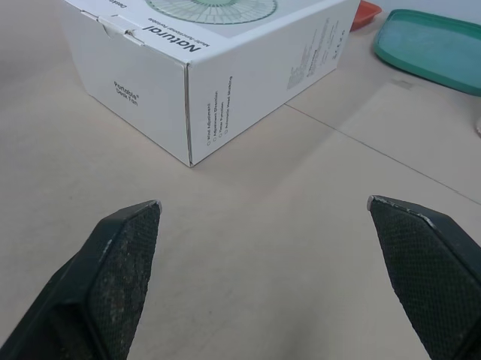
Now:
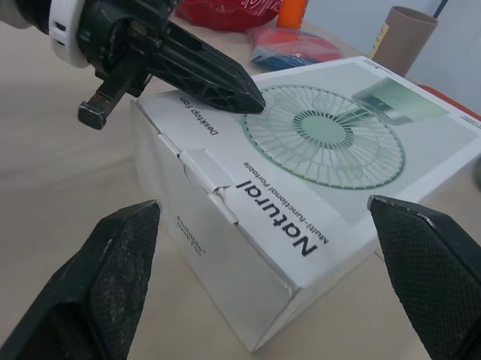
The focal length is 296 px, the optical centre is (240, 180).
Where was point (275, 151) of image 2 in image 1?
[173, 11]
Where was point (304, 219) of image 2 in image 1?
[192, 38]
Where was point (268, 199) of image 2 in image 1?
[166, 32]
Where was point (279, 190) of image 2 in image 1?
[175, 28]
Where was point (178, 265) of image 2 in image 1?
[128, 129]
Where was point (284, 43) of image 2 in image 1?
out of view
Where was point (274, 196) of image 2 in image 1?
[171, 31]
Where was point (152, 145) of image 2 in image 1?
[80, 28]
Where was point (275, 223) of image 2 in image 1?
[171, 41]
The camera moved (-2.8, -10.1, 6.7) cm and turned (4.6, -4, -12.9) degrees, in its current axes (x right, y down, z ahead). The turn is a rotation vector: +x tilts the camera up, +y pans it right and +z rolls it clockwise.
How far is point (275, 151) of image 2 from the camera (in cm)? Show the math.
Same point in image 1: (173, 11)
Lens distortion: small
With the camera's turn undone = (173, 11) rotated by (-4.6, 4, 12.9) degrees = (231, 35)
Disparity in y = 35 - 151 = -116 px
Pixels from centre = 35 - 180 = -145 px
Depth = (focal length · move down - pixels from centre · move ahead) / disparity = (296 · (-10.1) - (-145) · 6.7) / (-116) = (-2989.6 - (-971.5)) / (-116) = -2018.1 / (-116) = 17.4 cm
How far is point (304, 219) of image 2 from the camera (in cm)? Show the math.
Same point in image 1: (192, 38)
Lens distortion: small
With the camera's turn undone = (192, 38) rotated by (-4.6, 4, 12.9) degrees = (243, 62)
Disparity in y = 62 - 219 = -157 px
Pixels from centre = 62 - 180 = -118 px
Depth = (focal length · move down - pixels from centre · move ahead) / disparity = (296 · (-10.1) - (-118) · 6.7) / (-157) = (-2989.6 - (-790.6)) / (-157) = -2199 / (-157) = 14.0 cm
